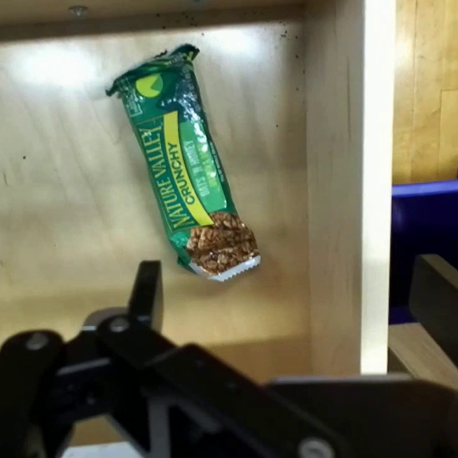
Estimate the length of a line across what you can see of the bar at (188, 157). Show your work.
Actual span ~ 13.5 cm
Edges: (147, 59), (238, 275)
Apparent span = sqrt((238 - 147)**2 + (275 - 59)**2) = 234 px
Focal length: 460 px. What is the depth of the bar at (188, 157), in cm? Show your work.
Distance = focal length * actual span / apparent span = 460 * 13.5 / 234 = 26.5 cm
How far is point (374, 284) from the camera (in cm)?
20.6
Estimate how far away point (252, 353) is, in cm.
31.2
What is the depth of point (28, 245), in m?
0.29
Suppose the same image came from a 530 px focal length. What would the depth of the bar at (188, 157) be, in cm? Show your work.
Distance = focal length * actual span / apparent span = 530 * 13.5 / 234 = 30.6 cm
